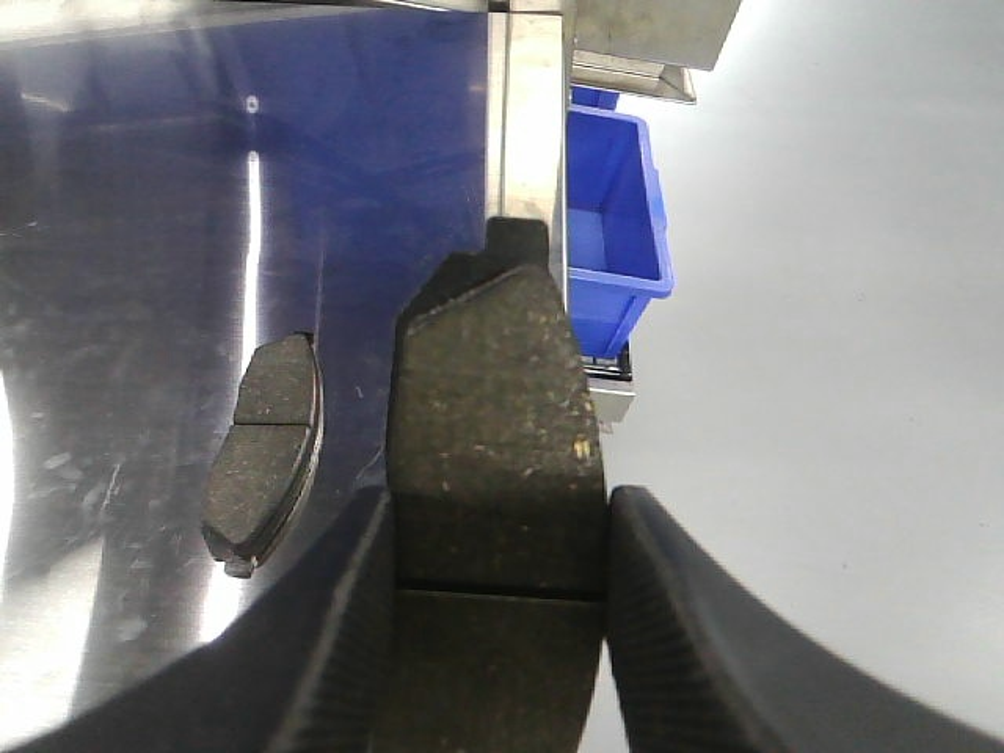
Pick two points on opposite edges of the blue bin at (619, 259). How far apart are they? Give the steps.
Real size ≈ 35.9 cm
Opposite edges: (616, 114), (622, 347)
Size in pixels = √((622 - 616)² + (347 - 114)²) = 233 px
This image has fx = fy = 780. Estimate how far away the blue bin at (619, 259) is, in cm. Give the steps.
Depth = focal length × real size / size in pixels = 780 × 35.9 / 233 = 120.2 cm
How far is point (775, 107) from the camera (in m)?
1.780
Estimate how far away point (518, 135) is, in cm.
46.6
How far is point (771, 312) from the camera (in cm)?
141.8
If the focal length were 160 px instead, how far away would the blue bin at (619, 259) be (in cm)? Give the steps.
Depth = focal length × real size / size in pixels = 160 × 35.9 / 233 = 24.7 cm
